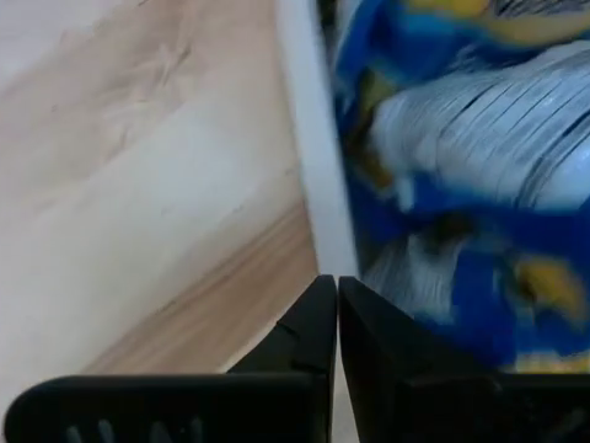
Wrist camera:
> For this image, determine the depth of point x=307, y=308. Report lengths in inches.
3.3 in
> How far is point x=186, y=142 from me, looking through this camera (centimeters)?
16.3 cm
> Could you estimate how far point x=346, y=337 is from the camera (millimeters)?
91 mm
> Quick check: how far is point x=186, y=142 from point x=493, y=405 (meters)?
0.150 m
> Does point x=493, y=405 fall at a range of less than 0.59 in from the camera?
no
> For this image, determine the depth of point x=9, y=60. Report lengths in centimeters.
15.0 cm
